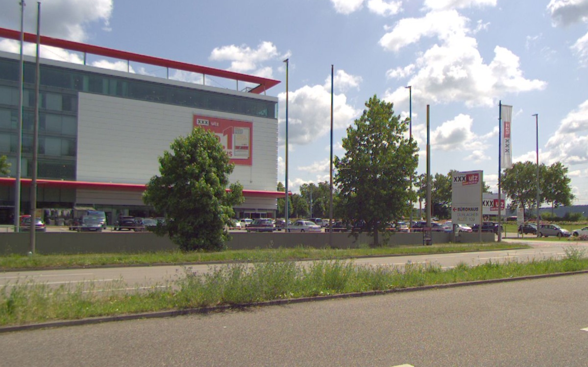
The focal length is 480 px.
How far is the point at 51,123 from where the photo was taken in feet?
255

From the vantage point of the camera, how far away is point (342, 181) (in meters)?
33.8

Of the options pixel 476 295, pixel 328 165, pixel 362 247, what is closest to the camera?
pixel 476 295

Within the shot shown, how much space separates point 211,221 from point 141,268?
34.5 ft

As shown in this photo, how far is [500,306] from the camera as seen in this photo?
7.41 meters

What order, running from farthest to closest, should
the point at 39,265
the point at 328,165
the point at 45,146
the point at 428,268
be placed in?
the point at 45,146
the point at 328,165
the point at 39,265
the point at 428,268

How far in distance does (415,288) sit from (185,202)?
18788mm

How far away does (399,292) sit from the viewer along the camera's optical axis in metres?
8.67

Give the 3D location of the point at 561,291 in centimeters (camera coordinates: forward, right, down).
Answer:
(864, 501, 195)

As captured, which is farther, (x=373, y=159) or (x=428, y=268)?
(x=373, y=159)

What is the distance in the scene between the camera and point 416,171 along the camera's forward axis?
3461 cm

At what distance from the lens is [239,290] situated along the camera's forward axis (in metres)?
7.59

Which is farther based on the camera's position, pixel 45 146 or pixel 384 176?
pixel 45 146

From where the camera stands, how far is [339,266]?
29.5 ft

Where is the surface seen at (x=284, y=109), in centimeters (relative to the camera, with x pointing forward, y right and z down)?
(3759, -65, -544)

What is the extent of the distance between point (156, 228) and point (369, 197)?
13246 mm

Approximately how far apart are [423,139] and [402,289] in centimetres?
2688

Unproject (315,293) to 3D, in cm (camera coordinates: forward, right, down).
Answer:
(838, 39, 186)

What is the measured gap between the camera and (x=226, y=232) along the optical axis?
27655 mm

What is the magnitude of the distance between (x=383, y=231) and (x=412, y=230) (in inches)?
353

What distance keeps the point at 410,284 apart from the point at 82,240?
25308mm

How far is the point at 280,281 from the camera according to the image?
27.7ft

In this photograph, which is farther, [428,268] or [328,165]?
[328,165]
